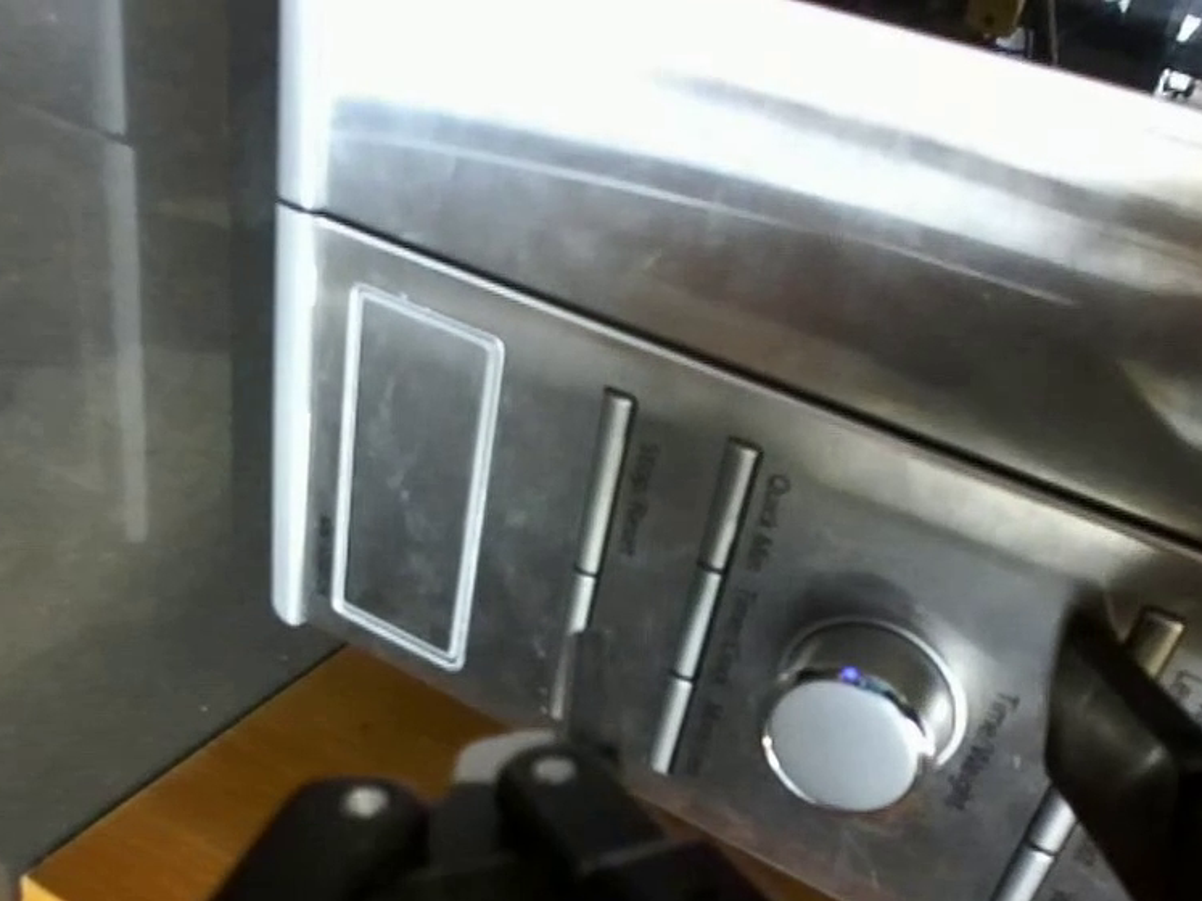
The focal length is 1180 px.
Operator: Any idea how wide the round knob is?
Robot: 2.7 cm
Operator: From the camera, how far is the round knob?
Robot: 17.1 cm
